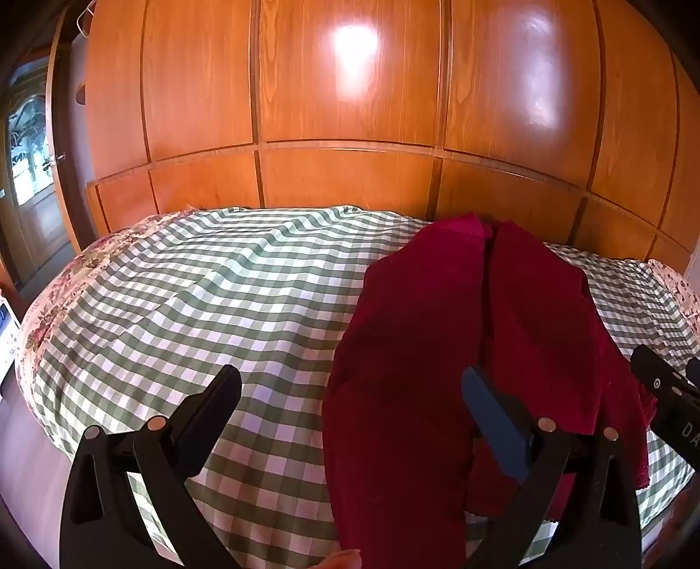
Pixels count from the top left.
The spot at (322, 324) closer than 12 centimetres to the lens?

no

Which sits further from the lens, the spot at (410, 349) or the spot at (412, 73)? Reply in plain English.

Of the spot at (412, 73) and the spot at (410, 349), the one sitting further away is the spot at (412, 73).

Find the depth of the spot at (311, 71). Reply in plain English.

From the lens, the spot at (311, 71) is about 40 centimetres away.

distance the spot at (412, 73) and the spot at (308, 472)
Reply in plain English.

The vector from the spot at (412, 73) to the spot at (308, 472) has a length of 60 centimetres.

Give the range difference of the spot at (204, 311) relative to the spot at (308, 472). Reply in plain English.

The difference in camera distance, the spot at (204, 311) minus the spot at (308, 472), is 13 centimetres.

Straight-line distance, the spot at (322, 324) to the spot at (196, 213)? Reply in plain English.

The distance of the spot at (322, 324) from the spot at (196, 213) is about 48 centimetres.

